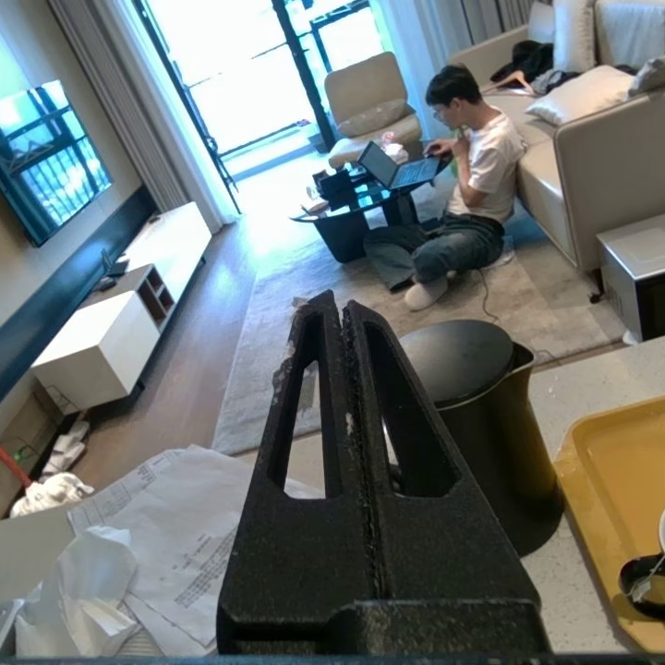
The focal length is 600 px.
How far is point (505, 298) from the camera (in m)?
2.48
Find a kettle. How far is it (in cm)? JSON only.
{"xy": [470, 363], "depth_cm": 47.2}
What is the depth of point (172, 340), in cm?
365.0
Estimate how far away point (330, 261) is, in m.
3.64
